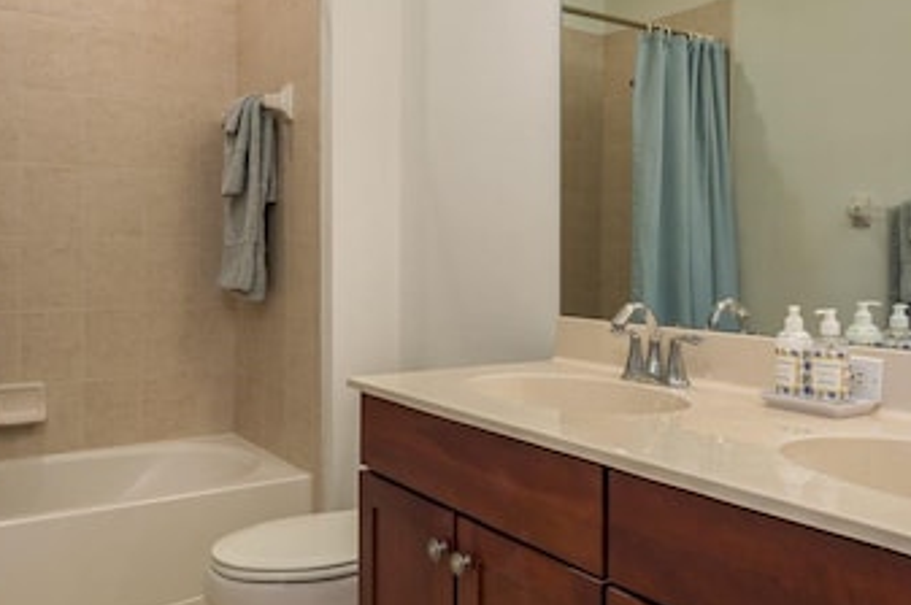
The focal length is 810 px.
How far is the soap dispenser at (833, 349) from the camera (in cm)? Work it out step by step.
Endpoints: (831, 308), (831, 402)
Real size: about 14.6 cm
Apparent size = 402 - 308 = 94 px
Depth = focal length * real size / apparent size = 810 * 14.6 / 94 = 125.8 cm
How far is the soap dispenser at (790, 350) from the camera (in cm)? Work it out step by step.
Endpoints: (797, 305), (789, 396)
Real size: about 14.6 cm
Apparent size = sqrt((797 - 789)^2 + (396 - 305)^2) = 91 px
Depth = focal length * real size / apparent size = 810 * 14.6 / 91 = 130.0 cm
